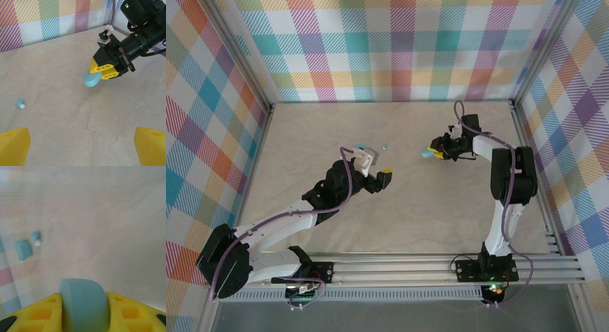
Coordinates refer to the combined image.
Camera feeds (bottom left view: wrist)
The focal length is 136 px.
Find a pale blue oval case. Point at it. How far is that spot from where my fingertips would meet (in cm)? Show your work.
Where the fingertips would meet: pixel (85, 300), depth ≈ 9.3 cm
Pale blue oval case: pixel (84, 299), depth ≈ 7.4 cm
Ahead = object depth − fingertip depth = 7.4 − 9.3 = -1.9 cm
Right of the fingertips ≈ -0.1 cm
Down from the fingertips ≈ -0.8 cm
Total distance = √(ahead² + right² + down²) = √((-1.9)² + (-0.1)² + (-0.8)²) = 2.1 cm
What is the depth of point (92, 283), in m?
0.084
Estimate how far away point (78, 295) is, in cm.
7.4
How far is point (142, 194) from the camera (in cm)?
9.6
